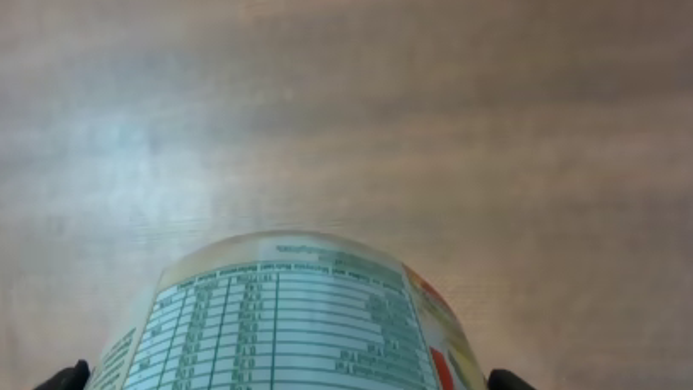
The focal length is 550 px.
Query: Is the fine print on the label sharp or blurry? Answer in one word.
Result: Blurry
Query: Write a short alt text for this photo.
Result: A rounded item printed with a green nutrition table sits at the bottom edge, in front of a brown surface.
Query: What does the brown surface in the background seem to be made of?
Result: It seems to be made of wood, or something with a wood-like finish.
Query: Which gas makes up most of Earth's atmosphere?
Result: Nitrogen
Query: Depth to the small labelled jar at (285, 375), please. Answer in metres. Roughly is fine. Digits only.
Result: 0.06
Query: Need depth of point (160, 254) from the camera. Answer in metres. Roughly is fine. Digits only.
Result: 0.25
